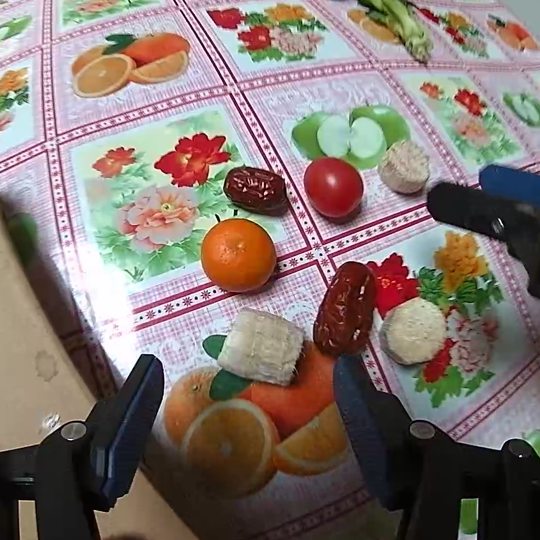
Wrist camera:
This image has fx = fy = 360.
With the gripper opened to 2 inches, will the tomato at 333,187 fit between the fingers? Yes.
What's the z-distance of the orange at 228,446 from the camera? Answer in a sentence. In this image, the depth of the orange at 228,446 is roughly 5.8 inches.
